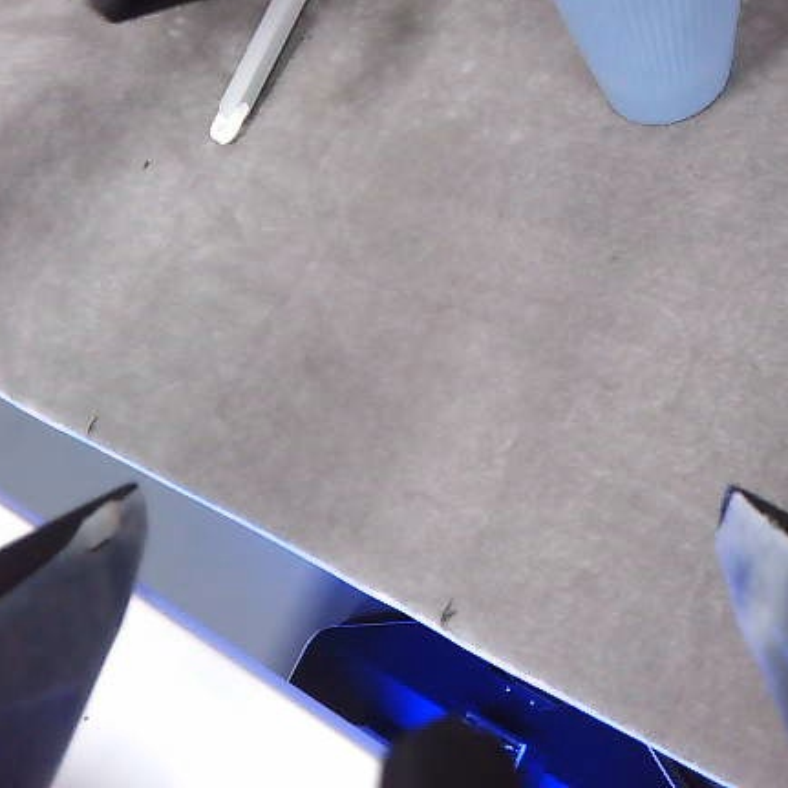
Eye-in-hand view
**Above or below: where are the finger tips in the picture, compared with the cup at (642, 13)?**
In the picture, the finger tips are below the cup at (642, 13).

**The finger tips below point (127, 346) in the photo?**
Yep.

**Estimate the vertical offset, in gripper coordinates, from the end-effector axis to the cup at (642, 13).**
Shift 7.6cm up.

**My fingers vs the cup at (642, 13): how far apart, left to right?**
Roughly 7.3cm to the right.

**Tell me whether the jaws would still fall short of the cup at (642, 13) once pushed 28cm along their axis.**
Nope.

